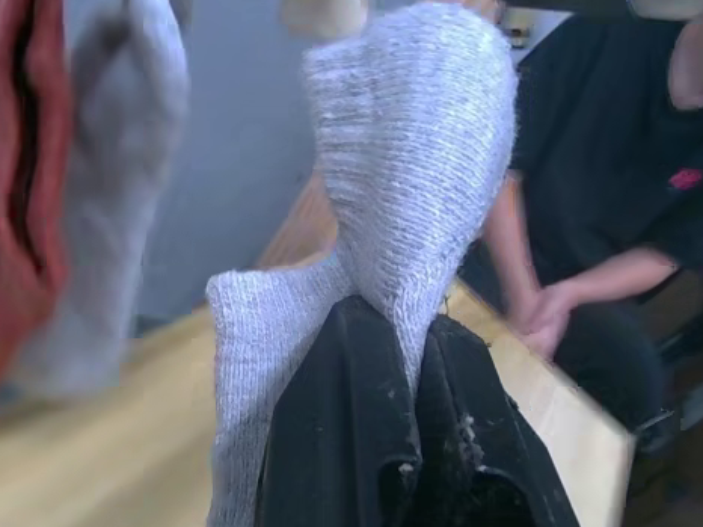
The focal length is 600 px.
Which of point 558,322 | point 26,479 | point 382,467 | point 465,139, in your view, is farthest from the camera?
point 558,322

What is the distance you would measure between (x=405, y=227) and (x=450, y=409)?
28mm

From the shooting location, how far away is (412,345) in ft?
0.259

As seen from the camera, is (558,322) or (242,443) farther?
(558,322)

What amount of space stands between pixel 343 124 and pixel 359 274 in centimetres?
2.4

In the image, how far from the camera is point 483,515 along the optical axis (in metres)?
0.061

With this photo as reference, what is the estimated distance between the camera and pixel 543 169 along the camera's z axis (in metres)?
0.930

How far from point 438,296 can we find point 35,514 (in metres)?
0.255

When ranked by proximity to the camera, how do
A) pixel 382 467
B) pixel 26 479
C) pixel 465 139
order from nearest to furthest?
pixel 382 467
pixel 465 139
pixel 26 479

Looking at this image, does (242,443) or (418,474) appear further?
(242,443)

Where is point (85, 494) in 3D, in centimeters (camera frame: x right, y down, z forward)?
(-12.5, 10.9, 27.0)

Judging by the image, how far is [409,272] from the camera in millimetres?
83

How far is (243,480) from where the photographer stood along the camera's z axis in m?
0.089

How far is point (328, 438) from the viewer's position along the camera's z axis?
62 millimetres

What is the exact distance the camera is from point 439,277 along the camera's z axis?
0.084m

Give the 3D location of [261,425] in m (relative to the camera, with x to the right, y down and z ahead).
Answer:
(-0.014, 0.025, 0.091)

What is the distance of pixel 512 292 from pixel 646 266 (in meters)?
0.215

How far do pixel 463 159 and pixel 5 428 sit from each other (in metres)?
0.287

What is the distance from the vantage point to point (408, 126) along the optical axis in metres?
0.087

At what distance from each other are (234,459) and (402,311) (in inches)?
1.40

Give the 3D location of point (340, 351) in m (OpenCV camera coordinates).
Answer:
(-0.001, 0.011, 0.074)

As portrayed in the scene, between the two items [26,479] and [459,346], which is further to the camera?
[26,479]

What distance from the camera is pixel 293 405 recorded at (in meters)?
0.068
